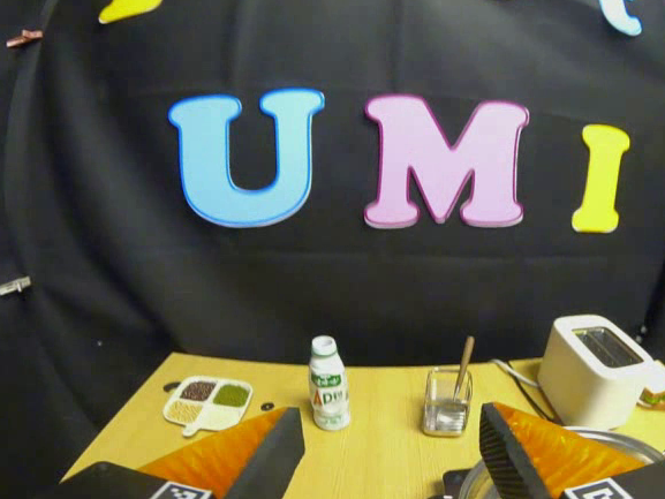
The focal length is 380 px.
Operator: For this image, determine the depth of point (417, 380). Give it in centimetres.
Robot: Approximately 71.2 cm.
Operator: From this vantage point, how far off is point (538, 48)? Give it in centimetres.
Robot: About 63.5 cm.
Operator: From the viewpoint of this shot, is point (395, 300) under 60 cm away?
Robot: No.
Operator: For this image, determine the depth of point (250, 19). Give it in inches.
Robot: Looks like 24.9 in.
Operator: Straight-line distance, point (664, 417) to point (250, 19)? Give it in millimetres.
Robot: About 1220 mm.
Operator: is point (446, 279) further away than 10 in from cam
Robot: Yes.
